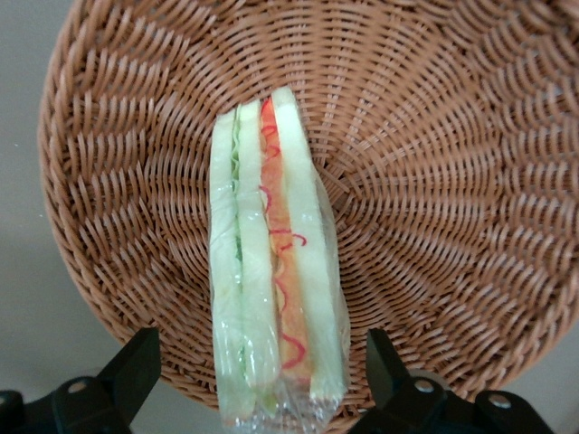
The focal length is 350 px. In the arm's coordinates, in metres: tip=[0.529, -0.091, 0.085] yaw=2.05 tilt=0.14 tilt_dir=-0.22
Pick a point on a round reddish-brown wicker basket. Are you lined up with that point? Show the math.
Round reddish-brown wicker basket: pixel (439, 104)
Going straight down, the gripper lands at: (265, 334)
Gap right in the picture ≈ 0.089 m
Gap up in the picture ≈ 0.104 m
Picture right, in the arm's axes = (cos(yaw), sin(yaw)) = (cos(2.05), sin(2.05)) = (-0.461, 0.887)
Picture up, in the arm's axes = (-sin(yaw), cos(yaw)) = (-0.887, -0.461)
Move = gap right × picture right + gap up × picture up = 0.089 × (-0.461, 0.887) + 0.104 × (-0.887, -0.461) = (-0.133, 0.031) m
New position = tip + move = (0.529, -0.091) + (-0.133, 0.031) = (0.396, -0.060) m
Distance to move = √((-0.133)² + 0.031²) = 0.137 m
Lined up (within 0.02 m)? 0.137 ≥ 0.02, so no
